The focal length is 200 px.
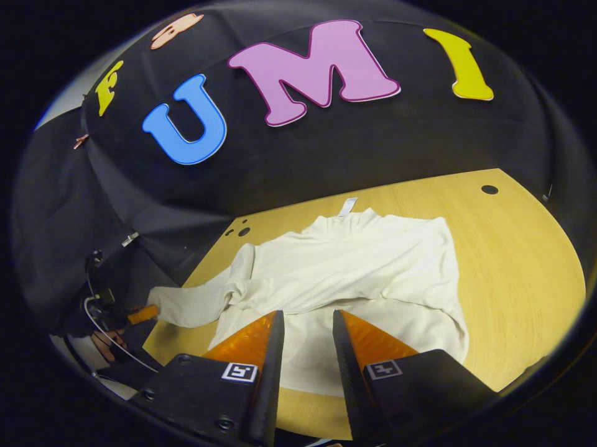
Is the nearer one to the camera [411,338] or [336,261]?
[411,338]

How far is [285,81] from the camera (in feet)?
1.272

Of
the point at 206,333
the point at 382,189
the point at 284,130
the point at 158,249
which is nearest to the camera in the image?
the point at 206,333

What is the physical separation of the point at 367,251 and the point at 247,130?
0.503 m

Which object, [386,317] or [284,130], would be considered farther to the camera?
[284,130]

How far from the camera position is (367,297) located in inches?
10.95

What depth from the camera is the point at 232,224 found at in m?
0.928

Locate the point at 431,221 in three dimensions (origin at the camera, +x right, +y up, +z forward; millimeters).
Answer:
(300, 8, 382)

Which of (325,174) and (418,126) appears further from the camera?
(325,174)

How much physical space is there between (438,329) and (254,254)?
1.749ft

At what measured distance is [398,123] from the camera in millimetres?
427

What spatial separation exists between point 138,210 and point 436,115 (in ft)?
3.973

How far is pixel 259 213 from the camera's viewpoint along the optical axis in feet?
2.903

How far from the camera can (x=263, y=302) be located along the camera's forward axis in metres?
0.391

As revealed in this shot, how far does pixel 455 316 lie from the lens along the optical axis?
0.632ft

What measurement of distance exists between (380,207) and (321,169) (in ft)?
0.758

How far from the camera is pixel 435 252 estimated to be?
31.0 centimetres

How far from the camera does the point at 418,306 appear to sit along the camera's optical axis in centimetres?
24.6

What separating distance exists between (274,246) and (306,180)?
273 mm

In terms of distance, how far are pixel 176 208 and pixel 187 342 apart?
27.54 inches

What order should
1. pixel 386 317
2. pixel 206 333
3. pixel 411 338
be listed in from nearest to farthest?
pixel 411 338 → pixel 386 317 → pixel 206 333

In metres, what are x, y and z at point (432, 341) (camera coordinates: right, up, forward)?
(0.184, -0.185, 0.183)

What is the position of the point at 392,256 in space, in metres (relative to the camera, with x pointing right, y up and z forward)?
(0.186, -0.074, 0.359)
